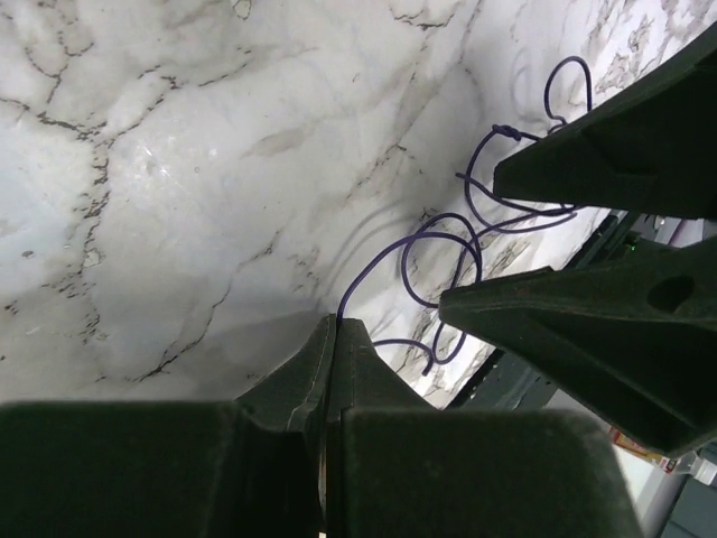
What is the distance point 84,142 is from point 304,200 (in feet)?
0.191

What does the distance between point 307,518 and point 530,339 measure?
3.84 inches

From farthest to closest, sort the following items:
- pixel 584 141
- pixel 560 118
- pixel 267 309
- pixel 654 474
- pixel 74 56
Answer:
pixel 654 474
pixel 560 118
pixel 584 141
pixel 267 309
pixel 74 56

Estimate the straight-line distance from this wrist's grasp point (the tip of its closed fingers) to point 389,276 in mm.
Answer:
33

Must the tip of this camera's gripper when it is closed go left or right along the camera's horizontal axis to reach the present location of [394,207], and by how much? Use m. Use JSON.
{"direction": "right", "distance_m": 0.018}

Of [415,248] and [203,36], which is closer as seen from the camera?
[203,36]

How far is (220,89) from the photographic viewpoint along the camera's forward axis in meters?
0.102

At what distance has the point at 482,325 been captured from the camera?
149 mm

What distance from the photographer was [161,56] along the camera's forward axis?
0.300ft

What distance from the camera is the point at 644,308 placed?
3.62 inches

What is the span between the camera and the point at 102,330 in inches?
4.02

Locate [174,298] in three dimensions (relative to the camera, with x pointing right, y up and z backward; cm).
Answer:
(-4.8, -0.6, -11.2)

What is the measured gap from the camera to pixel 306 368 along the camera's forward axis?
97 millimetres

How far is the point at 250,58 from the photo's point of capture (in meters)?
0.105

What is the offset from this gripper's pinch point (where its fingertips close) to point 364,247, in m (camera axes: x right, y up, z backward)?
(0.007, 0.028, -0.007)

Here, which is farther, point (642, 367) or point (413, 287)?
point (413, 287)

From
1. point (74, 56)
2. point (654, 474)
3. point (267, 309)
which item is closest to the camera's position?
point (74, 56)

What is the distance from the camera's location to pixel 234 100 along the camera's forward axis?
4.15 inches

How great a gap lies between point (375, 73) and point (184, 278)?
0.269ft

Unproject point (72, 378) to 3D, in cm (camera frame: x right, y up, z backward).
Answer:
(-6.7, -2.4, -10.1)

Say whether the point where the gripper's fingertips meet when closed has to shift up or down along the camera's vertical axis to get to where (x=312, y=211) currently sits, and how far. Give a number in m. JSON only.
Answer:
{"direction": "up", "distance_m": 0.038}

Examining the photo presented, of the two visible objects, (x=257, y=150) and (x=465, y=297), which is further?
(x=465, y=297)

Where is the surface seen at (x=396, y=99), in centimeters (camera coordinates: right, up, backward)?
(1.1, 5.7, -14.2)

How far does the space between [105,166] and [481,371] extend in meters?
0.241

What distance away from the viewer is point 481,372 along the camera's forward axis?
277 millimetres
